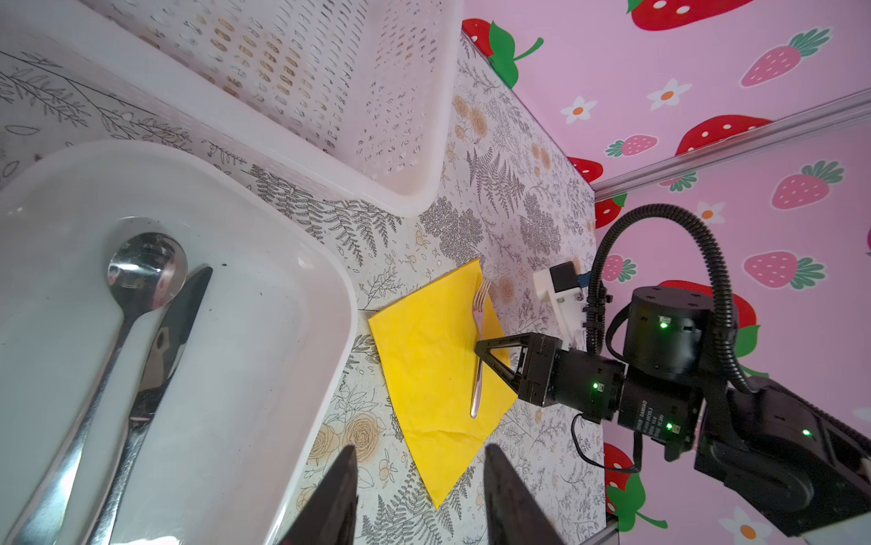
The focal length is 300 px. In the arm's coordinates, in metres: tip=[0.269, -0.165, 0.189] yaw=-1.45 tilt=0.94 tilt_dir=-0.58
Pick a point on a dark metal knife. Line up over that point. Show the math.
Dark metal knife: at (179, 320)
Where the gripper would land: (257, 399)
Gap right in the picture ≈ -0.051 m
Gap up in the picture ≈ 0.051 m
Picture right, in the arm's axes = (cos(yaw), sin(yaw)) = (cos(-1.45), sin(-1.45)) = (0.121, -0.993)
Picture up, in the arm's axes = (-sin(yaw), cos(yaw)) = (0.993, 0.121)
Move = gap right * picture right + gap up * picture up = -0.051 * (0.121, -0.993) + 0.051 * (0.993, 0.121) = (0.044, 0.057) m
Goal = tip + move = (0.269, -0.165) + (0.044, 0.057) = (0.313, -0.108) m
Length of the move = sqrt(0.044^2 + 0.057^2) = 0.072 m
Already lined up (within 0.02 m)? 0.072 >= 0.02, so no
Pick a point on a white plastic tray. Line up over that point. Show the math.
White plastic tray: at (330, 292)
Where the gripper would land: (257, 399)
Gap right in the picture ≈ 0.031 m
Gap up in the picture ≈ 0.072 m
Picture right, in the arm's axes = (cos(yaw), sin(yaw)) = (cos(-1.45), sin(-1.45)) = (0.121, -0.993)
Picture up, in the arm's axes = (-sin(yaw), cos(yaw)) = (0.993, 0.121)
Move = gap right * picture right + gap up * picture up = 0.031 * (0.121, -0.993) + 0.072 * (0.993, 0.121) = (0.075, -0.022) m
Goal = tip + move = (0.269, -0.165) + (0.075, -0.022) = (0.344, -0.187) m
Length of the move = sqrt(0.075^2 + (-0.022)^2) = 0.078 m
Already lined up (within 0.02 m)? 0.078 >= 0.02, so no
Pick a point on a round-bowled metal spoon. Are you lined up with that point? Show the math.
Round-bowled metal spoon: at (146, 269)
Where the gripper would land: (257, 399)
Gap right in the picture ≈ -0.071 m
Gap up in the picture ≈ 0.077 m
Picture right, in the arm's axes = (cos(yaw), sin(yaw)) = (cos(-1.45), sin(-1.45)) = (0.121, -0.993)
Picture up, in the arm's axes = (-sin(yaw), cos(yaw)) = (0.993, 0.121)
Move = gap right * picture right + gap up * picture up = -0.071 * (0.121, -0.993) + 0.077 * (0.993, 0.121) = (0.068, 0.080) m
Goal = tip + move = (0.269, -0.165) + (0.068, 0.080) = (0.337, -0.085) m
Length of the move = sqrt(0.068^2 + 0.080^2) = 0.105 m
Lined up (within 0.02 m)? 0.105 >= 0.02, so no
